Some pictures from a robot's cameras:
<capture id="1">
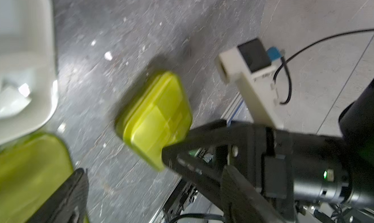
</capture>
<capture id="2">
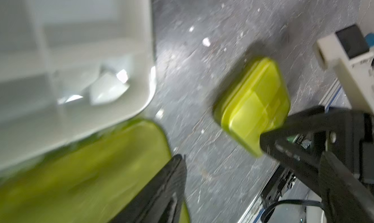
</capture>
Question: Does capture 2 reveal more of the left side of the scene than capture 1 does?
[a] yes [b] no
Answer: a

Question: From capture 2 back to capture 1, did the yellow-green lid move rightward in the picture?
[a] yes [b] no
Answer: b

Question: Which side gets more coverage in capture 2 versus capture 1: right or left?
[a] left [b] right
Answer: a

